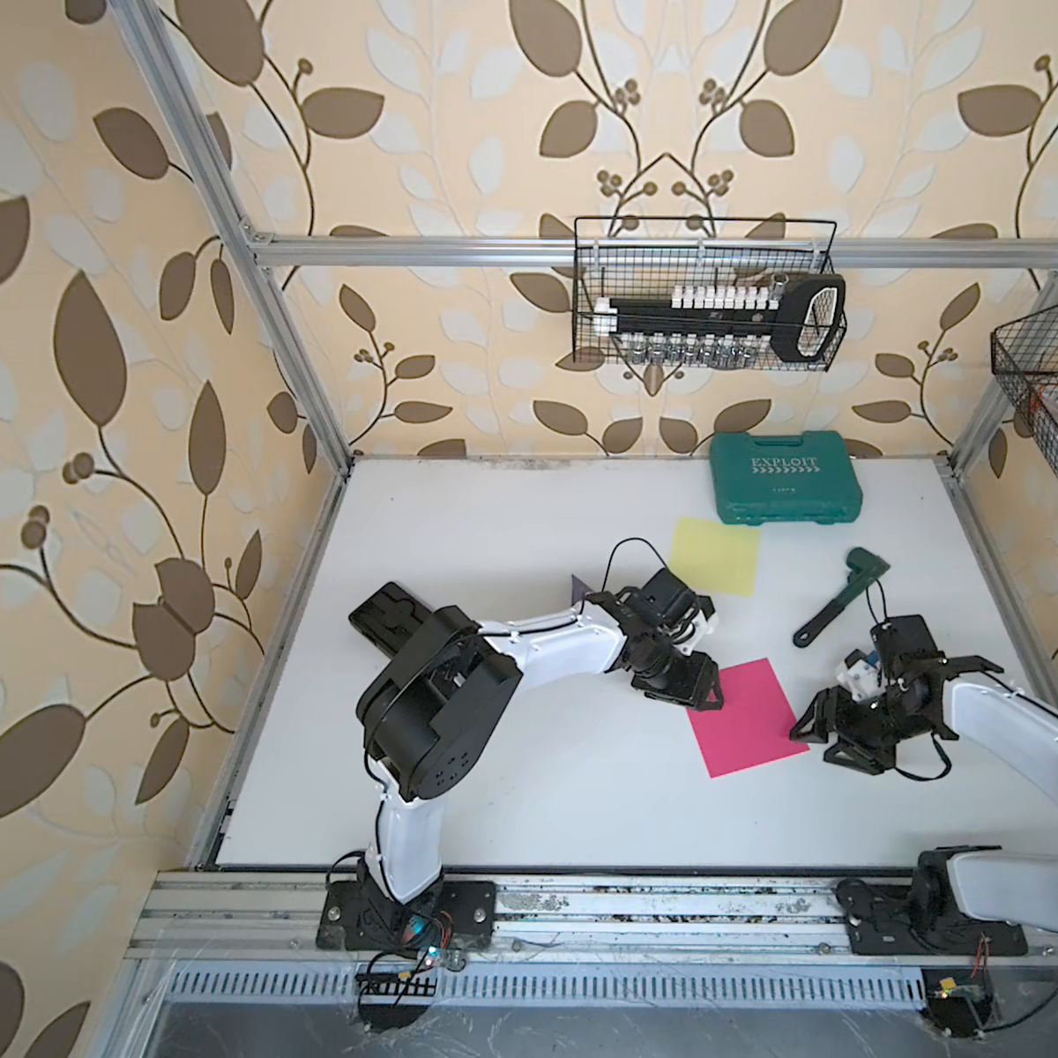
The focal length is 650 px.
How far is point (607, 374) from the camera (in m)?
1.128
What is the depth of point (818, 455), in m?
1.173
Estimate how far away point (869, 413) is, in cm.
118.7
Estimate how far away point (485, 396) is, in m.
1.159
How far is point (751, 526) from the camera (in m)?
1.124
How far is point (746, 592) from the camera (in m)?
1.046
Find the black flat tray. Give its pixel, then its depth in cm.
(396, 613), 101.4 cm
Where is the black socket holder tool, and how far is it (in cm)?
(803, 315), 85.4 cm
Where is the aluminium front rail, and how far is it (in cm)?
(682, 914), 75.9 cm
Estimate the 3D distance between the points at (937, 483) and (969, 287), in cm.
35.4
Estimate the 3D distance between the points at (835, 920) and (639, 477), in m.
0.730
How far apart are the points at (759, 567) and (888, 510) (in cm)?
26.2
